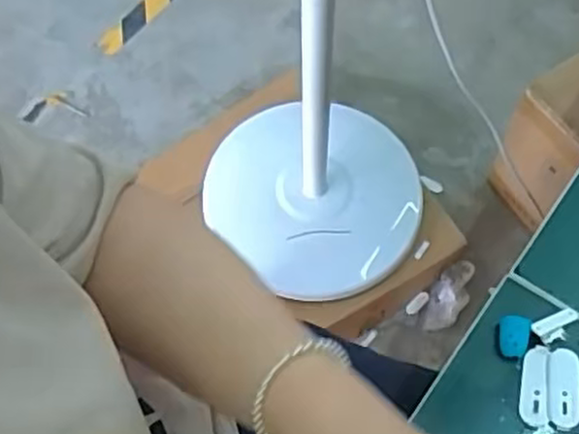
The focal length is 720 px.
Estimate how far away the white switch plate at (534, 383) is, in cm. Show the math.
Edges: (536, 345), (532, 430)
Physical span ≈ 5.1 cm
Span in pixels = √((536 − 532)² + (430 − 345)²) = 85 px
Depth = focal length × physical span / span in pixels = 720 × 5.1 / 85 = 43.2 cm
